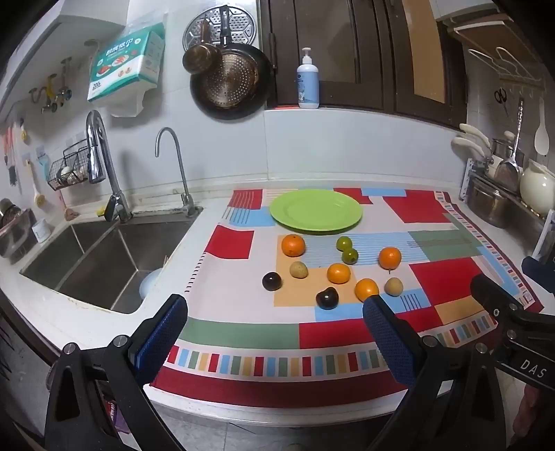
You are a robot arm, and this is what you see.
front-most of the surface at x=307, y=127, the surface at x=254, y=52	the surface at x=254, y=52
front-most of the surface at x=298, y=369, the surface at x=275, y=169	the surface at x=298, y=369
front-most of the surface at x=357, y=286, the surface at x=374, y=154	the surface at x=357, y=286
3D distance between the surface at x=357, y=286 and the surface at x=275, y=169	0.43 meters
